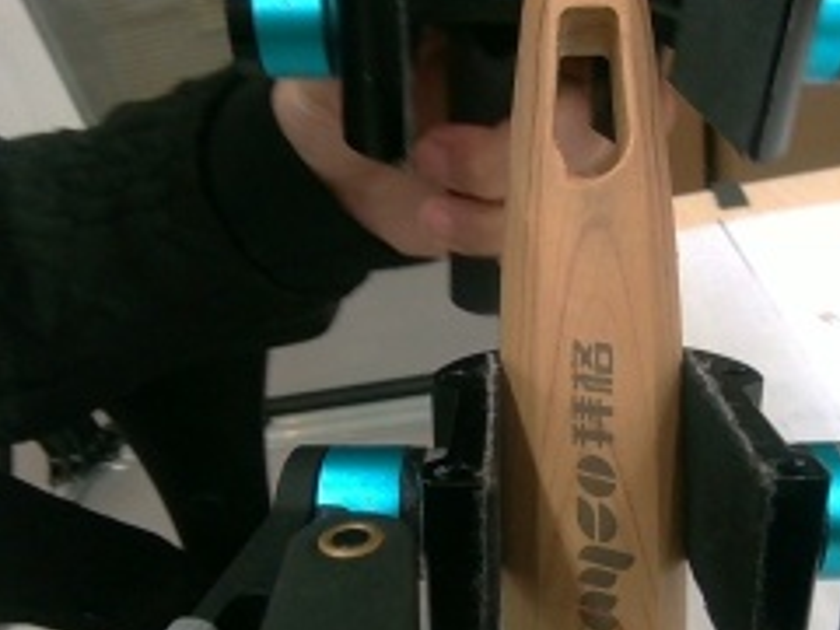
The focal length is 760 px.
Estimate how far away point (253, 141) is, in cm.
26.4
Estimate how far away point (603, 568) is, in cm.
8.8
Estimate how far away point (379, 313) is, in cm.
182.7
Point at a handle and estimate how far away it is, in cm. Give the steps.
Pixel: (589, 299)
Endpoints: (510, 391), (678, 389)
Size in pixels = sqrt((678 - 510)^2 + (391 - 389)^2) = 168 px
True size: about 2.0 cm
Distance = focal length * true size / size in pixels = 760 * 2.0 / 168 = 9.0 cm
